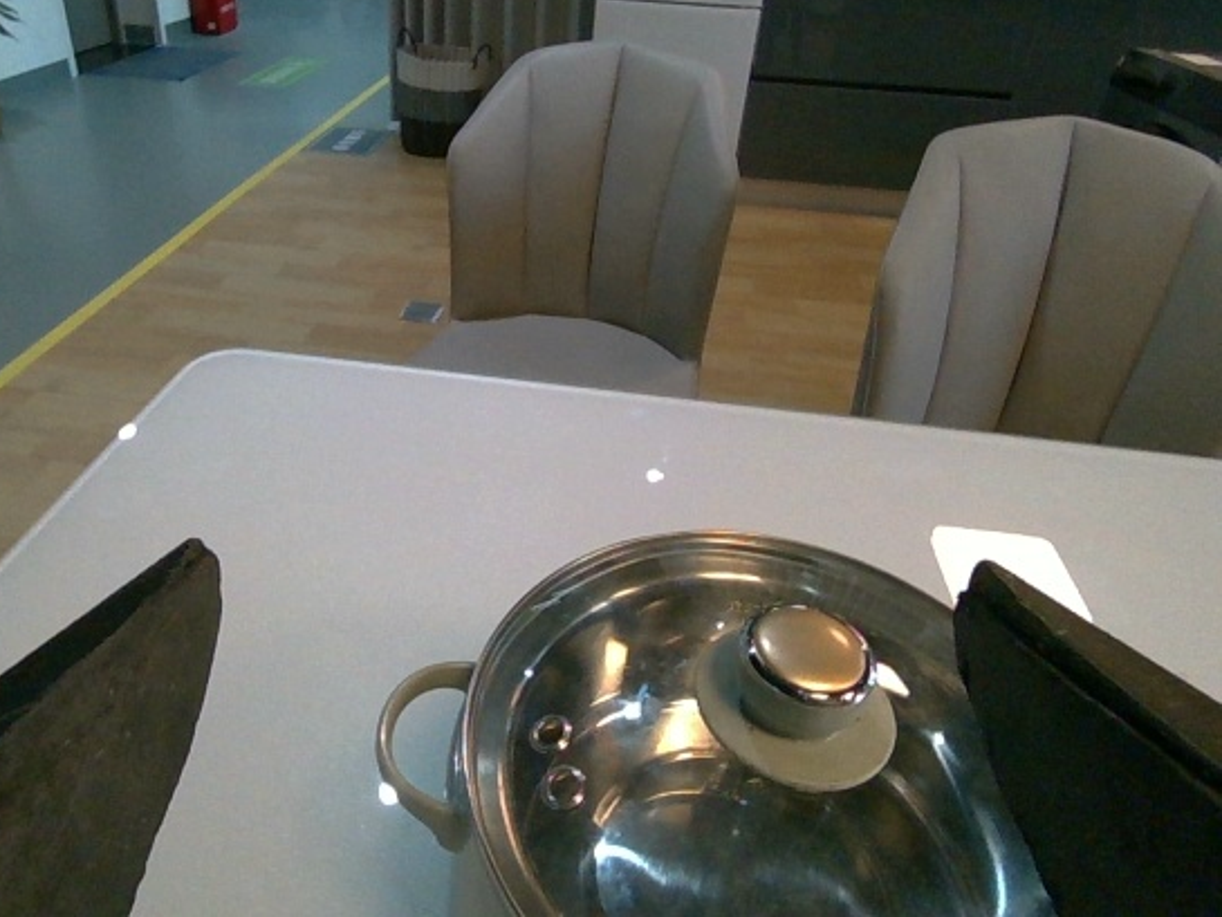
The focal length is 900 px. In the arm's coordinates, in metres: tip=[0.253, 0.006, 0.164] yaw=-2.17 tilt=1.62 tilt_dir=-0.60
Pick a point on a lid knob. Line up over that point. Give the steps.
Lid knob: pixel (810, 658)
Where the gripper would land: below the image
Offset right in the image ≈ 0.100 m
Offset up in the image ≈ 0.146 m
Image right, in the arm's axes = (cos(yaw), sin(yaw)) = (cos(-2.17), sin(-2.17)) = (-0.564, -0.826)
Image up, in the arm's axes = (-sin(yaw), cos(yaw)) = (0.826, -0.564)
Move = offset right × image right + offset up × image up = 0.100 × (-0.564, -0.826) + 0.146 × (0.826, -0.564) = (0.064, -0.165) m
Goal = tip + move = (0.253, 0.006) + (0.064, -0.165) = (0.317, -0.159) m
Distance to move = √(0.064² + (-0.165)²) = 0.177 m
Lined up before moving (within 0.02 m)? 0.177 ≥ 0.02, so no
